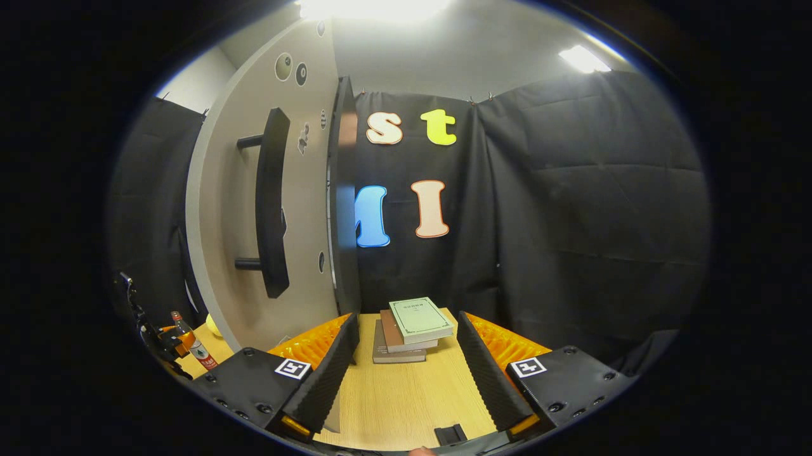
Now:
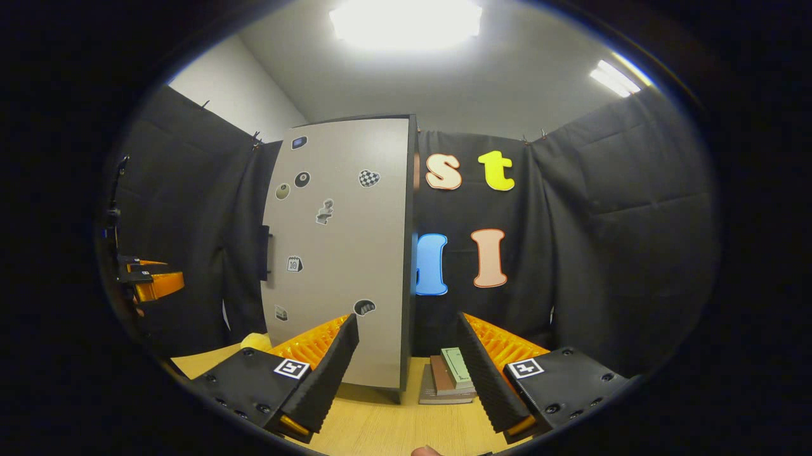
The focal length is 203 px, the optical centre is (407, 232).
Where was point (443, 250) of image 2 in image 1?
[383, 201]
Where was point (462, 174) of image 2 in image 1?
[403, 130]
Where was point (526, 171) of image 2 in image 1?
[469, 128]
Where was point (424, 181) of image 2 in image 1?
[364, 137]
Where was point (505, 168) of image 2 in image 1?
[448, 125]
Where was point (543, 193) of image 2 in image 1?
[486, 148]
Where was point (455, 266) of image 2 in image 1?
[396, 217]
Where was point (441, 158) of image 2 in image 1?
[383, 116]
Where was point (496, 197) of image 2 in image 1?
[437, 151]
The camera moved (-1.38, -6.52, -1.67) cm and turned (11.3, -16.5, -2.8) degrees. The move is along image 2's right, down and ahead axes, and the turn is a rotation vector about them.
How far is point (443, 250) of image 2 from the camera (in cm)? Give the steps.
Same point in image 1: (383, 201)
Lens distortion: small
With the camera's turn undone = (383, 201) rotated by (-11.3, 16.5, 2.8) degrees = (443, 242)
Disparity in y = 242 - 250 = -8 px, too small to triangulate
Depth ≈ 87.1 cm
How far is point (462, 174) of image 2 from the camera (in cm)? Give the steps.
Same point in image 1: (403, 130)
Lens distortion: too large to triangulate
Depth ≈ 93.7 cm
